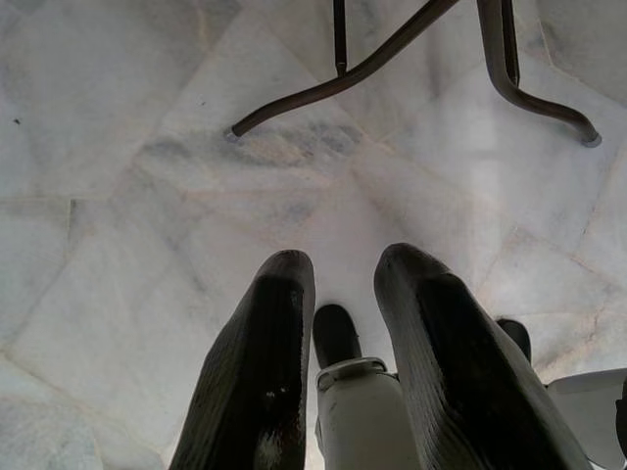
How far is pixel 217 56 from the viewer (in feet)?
2.421

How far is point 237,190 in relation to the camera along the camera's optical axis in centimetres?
70.6

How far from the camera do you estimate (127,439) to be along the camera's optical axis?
2.140ft

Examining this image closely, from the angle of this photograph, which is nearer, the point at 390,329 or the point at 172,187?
the point at 390,329

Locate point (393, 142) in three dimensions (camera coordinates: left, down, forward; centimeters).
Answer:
(-13.6, -16.8, 71.5)

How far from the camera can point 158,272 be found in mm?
690

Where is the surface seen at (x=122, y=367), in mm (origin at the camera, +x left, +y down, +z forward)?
(328, 222, 668)

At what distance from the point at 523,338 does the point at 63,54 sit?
3.287 ft

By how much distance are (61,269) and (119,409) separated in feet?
0.857

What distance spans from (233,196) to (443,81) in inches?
17.17

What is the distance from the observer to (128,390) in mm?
663

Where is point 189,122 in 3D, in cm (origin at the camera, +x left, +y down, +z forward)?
(23.3, -20.6, 72.4)

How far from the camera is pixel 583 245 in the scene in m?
0.691

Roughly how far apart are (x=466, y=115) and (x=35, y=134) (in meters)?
0.795

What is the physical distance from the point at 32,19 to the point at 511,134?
0.975m

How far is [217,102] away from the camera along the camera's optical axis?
0.727m

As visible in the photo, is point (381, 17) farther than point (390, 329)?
Yes

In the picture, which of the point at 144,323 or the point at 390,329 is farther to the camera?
the point at 144,323

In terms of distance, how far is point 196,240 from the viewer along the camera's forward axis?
2.283 ft

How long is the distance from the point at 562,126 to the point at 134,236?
2.602ft

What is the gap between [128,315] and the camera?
68.0 centimetres
